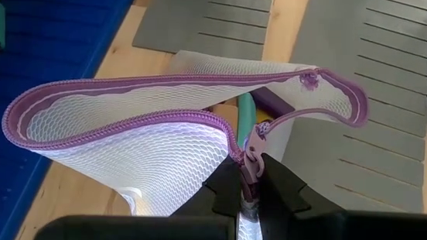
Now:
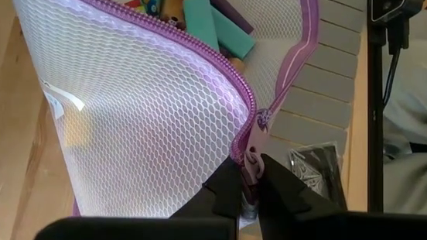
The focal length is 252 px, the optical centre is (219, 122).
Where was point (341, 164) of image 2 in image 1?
out of view
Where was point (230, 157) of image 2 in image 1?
on the gripper
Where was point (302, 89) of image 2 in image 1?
[362, 194]
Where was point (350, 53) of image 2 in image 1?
[414, 159]
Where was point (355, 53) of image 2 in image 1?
[420, 158]
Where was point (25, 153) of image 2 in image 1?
hidden
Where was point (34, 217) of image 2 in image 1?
out of view
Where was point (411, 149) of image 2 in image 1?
out of view
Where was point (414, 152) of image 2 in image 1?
out of view
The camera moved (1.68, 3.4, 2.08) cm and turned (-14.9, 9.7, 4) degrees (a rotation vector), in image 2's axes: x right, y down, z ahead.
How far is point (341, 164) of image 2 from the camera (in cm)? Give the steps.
Match in image 1: out of view, so can't triangulate
Depth ≈ 29.7 cm
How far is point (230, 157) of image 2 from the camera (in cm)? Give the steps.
Match in image 1: it moves with the camera, so can't triangulate
Depth ≈ 10.0 cm
